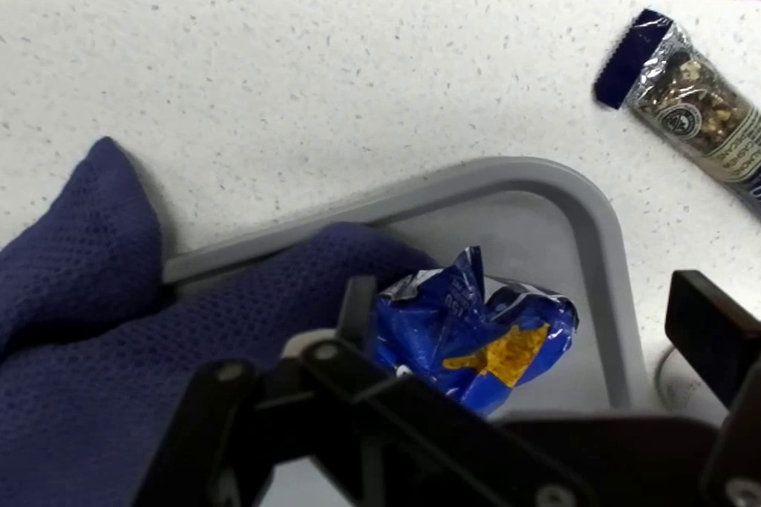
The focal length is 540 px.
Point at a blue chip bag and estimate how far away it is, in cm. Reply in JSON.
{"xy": [477, 329], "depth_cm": 22.8}
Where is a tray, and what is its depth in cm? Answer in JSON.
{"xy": [520, 207], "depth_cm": 28.3}
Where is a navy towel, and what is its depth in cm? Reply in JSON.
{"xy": [70, 353], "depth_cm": 22.5}
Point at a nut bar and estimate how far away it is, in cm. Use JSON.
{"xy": [658, 79], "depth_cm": 25.2}
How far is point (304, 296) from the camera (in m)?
0.24
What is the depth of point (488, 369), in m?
0.26
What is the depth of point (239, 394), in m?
0.10
